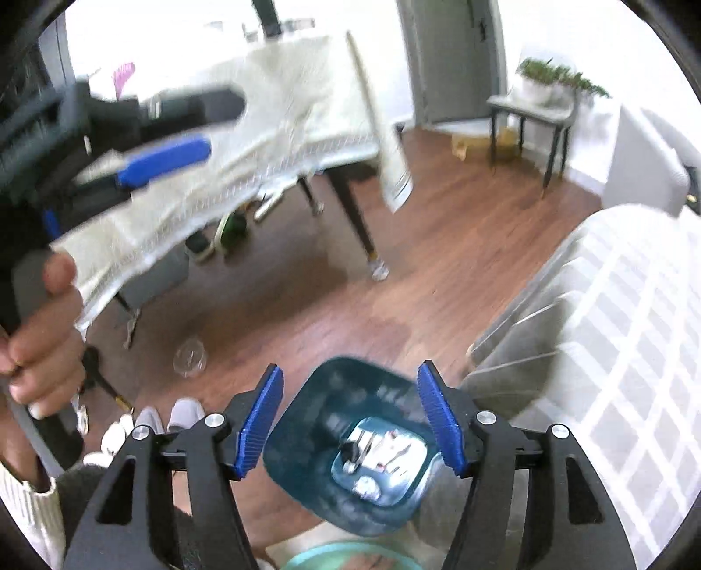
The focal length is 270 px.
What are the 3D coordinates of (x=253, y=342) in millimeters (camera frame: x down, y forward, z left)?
(151, 816, 308)

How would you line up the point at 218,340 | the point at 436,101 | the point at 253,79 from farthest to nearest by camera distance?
1. the point at 436,101
2. the point at 218,340
3. the point at 253,79

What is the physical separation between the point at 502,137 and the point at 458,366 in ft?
4.902

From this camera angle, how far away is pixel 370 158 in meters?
0.547

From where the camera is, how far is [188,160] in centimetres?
12.7

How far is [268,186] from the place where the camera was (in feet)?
1.511

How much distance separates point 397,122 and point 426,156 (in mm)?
704

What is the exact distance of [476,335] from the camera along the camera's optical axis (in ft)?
2.232

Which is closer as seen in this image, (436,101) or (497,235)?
(497,235)

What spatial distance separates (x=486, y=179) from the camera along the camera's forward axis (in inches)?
47.16

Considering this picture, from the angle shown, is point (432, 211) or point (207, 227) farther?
point (207, 227)

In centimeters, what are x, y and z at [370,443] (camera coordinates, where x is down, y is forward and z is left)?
(33.0, 53.4, -4.5)

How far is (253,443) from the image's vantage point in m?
0.077

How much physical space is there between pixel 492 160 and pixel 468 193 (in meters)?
0.297

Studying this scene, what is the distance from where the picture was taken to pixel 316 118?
16.68 inches

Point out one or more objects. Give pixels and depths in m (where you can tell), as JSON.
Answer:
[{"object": "clear plastic cup", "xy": [189, 358]}, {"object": "crumpled paper ball", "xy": [366, 487], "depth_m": 0.462}, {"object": "dark teal trash bin", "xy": [307, 421], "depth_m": 0.421}]

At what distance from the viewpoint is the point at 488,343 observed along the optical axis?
408 millimetres

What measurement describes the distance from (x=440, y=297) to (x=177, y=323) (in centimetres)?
101.8
